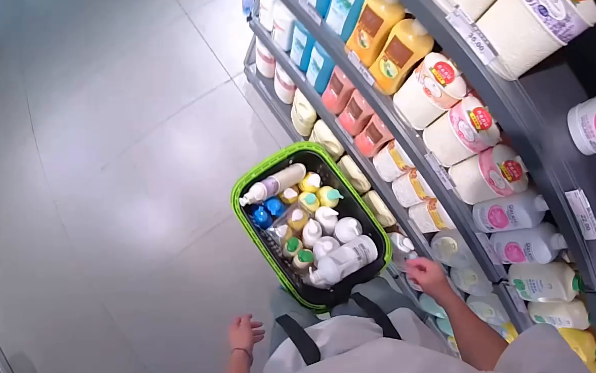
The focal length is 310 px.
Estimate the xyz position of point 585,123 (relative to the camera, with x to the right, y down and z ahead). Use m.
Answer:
(0.486, -0.119, 0.356)

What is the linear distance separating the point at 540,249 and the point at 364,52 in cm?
60.2

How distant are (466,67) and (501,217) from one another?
360 mm

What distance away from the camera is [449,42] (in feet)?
1.393

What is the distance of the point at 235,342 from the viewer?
59.4 cm

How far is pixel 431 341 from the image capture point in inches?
17.99

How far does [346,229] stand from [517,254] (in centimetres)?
56.8

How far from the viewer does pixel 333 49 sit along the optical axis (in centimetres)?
75.8

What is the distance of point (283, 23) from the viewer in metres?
0.935

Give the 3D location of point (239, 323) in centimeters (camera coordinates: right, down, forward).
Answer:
(-13.6, 30.4, 64.5)

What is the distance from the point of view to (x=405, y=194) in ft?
3.177

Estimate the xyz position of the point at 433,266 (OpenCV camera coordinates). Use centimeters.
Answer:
(29.3, 17.4, 61.6)

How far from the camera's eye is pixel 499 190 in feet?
1.803

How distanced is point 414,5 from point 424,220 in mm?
688

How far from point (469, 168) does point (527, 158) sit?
232 mm

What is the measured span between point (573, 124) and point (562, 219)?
17.6 cm

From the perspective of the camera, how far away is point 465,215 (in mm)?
676

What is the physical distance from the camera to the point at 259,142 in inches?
66.86
